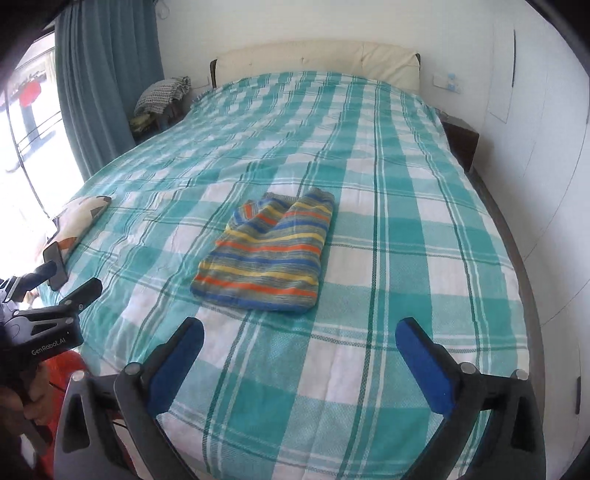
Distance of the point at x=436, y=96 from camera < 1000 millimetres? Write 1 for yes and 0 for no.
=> 0
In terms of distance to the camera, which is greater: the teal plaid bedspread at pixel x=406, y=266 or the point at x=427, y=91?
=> point at x=427, y=91
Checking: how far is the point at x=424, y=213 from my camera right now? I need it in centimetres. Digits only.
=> 42
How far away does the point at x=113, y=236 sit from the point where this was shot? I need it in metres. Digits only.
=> 0.48
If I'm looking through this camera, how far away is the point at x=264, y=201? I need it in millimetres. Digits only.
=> 484
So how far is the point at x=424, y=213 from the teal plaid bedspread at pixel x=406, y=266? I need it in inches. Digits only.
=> 6
